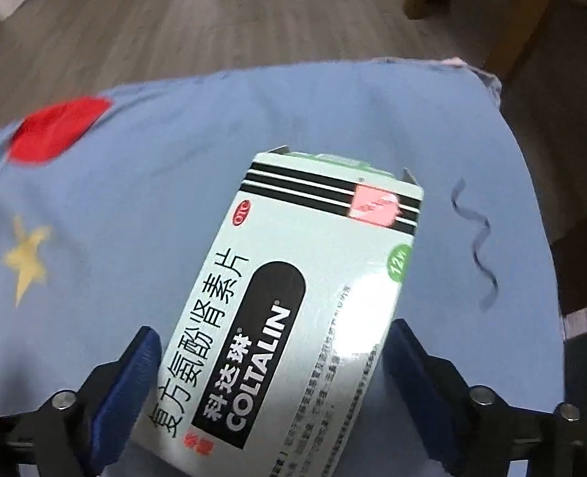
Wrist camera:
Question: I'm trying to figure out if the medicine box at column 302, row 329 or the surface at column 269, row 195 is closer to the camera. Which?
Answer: That's the medicine box at column 302, row 329.

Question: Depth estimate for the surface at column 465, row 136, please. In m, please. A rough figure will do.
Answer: Close to 0.15 m.

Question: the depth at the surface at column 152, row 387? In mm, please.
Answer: Maybe 106 mm.

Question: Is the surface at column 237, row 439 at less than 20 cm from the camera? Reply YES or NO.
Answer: YES

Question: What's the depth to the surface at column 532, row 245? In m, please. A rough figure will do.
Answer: Roughly 0.13 m.

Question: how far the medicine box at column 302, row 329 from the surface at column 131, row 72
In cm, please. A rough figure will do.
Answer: It's about 66 cm.

